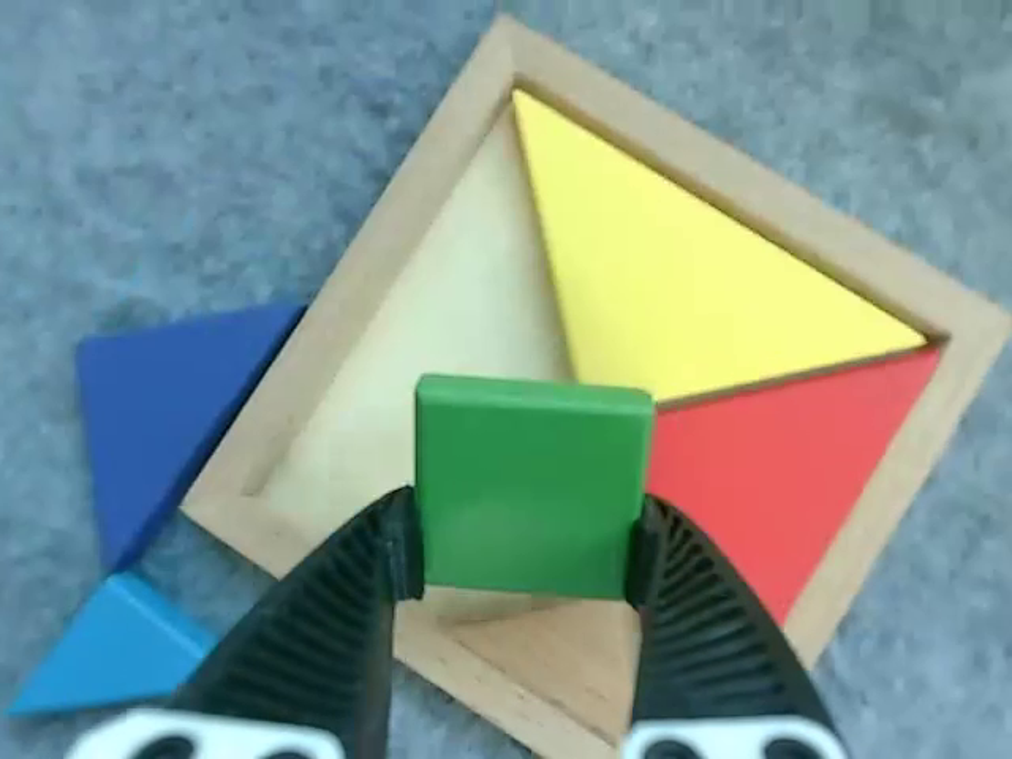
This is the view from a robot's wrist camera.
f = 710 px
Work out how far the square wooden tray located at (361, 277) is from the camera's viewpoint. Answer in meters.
Looks like 0.146 m.

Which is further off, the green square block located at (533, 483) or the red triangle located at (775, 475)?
The farther one is the red triangle.

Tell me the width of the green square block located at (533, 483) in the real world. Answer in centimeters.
The green square block located at (533, 483): about 3.6 cm.

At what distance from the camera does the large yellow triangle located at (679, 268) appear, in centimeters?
The camera is 14.4 cm from the large yellow triangle located at (679, 268).

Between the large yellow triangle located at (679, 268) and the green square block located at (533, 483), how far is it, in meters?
They're about 0.060 m apart.

